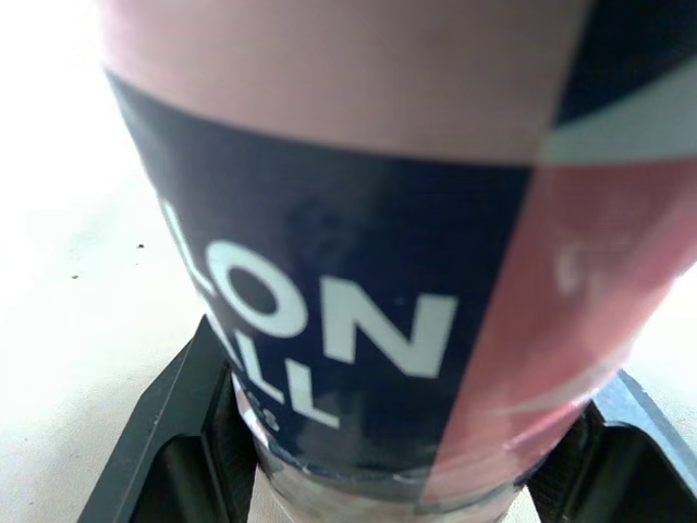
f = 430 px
Prompt: How much distance lies between the surface at <538, 74> and the surface at <623, 404>, point to point?
Response: 5.2 centimeters.

Prompt: Determine whether the surface at <623, 404> is positioned at a distance of less than 3 centimeters from the camera. Return a boolean.
Response: False

Prompt: Say the depth of the surface at <621, 434>.
Response: 6.0 centimeters.

Prompt: Say the depth of the surface at <538, 74>.
Response: 3.5 centimeters.

Prompt: How far back from the lens is the surface at <86, 353>?
Response: 11.3 centimeters.

Prompt: Which is nearer to us in this shot, the surface at <61, 363> or the surface at <604, 401>?
Response: The surface at <604, 401>.

Prompt: Roughly how far is the surface at <61, 363> from the surface at <86, 353> in the actual scene?
Response: 0.6 centimeters.

